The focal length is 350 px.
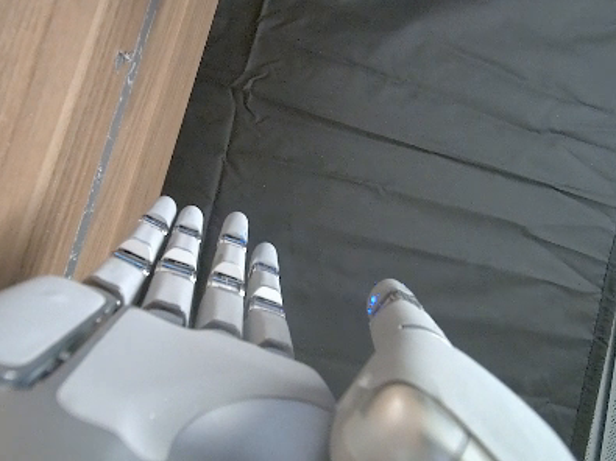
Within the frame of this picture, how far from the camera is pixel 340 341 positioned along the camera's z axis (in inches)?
23.75

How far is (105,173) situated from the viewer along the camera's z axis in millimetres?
269

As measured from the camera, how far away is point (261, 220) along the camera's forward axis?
59.1 cm

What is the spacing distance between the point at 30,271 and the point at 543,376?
2.662ft

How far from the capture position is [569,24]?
77.6cm

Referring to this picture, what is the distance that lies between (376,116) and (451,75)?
0.163m

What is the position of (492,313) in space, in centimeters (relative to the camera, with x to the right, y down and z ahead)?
(32.1, 14.1, 68.3)

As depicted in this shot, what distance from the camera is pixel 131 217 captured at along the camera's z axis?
1.258ft

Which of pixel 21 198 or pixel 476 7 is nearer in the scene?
pixel 21 198

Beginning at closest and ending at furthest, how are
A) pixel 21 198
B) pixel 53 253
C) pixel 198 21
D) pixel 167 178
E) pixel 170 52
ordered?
pixel 21 198, pixel 53 253, pixel 170 52, pixel 198 21, pixel 167 178

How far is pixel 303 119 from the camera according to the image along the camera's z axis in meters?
0.631

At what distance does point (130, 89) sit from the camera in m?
0.279

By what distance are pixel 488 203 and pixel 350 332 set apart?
0.339m

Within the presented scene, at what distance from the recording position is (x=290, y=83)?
0.632m

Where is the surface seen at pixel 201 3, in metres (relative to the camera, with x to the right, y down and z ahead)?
(-0.145, -0.281, 0.462)

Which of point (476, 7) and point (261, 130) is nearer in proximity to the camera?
point (261, 130)

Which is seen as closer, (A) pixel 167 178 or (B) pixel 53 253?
(B) pixel 53 253

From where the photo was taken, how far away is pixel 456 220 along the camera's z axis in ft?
2.239

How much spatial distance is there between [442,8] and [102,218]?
707 mm

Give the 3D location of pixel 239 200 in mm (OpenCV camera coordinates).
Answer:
(-121, -48, 586)

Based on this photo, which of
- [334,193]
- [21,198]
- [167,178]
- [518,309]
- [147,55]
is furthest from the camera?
[518,309]

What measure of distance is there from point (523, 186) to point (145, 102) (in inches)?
26.67

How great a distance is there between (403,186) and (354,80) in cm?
19.7
